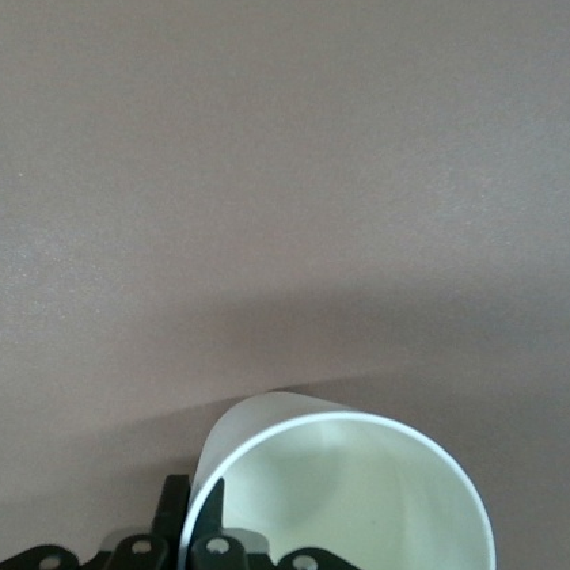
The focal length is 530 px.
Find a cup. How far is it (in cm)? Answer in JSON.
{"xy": [322, 474], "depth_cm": 19.9}
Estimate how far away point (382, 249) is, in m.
0.208
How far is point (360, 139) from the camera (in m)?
0.206
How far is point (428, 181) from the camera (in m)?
0.207
